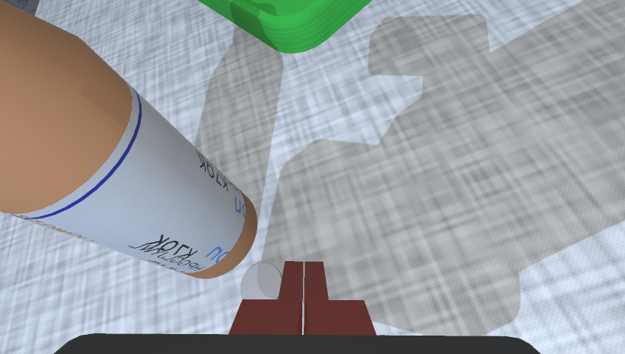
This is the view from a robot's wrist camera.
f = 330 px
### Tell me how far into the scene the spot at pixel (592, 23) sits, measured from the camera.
17.5 centimeters

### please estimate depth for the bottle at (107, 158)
8.7 centimeters

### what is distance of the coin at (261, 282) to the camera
15.3 centimeters

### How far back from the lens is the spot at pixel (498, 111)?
16.5 centimeters

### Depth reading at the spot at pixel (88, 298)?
17.6 centimeters

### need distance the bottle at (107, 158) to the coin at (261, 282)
9.1 centimeters

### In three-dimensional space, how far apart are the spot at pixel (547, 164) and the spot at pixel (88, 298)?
24.0 centimeters

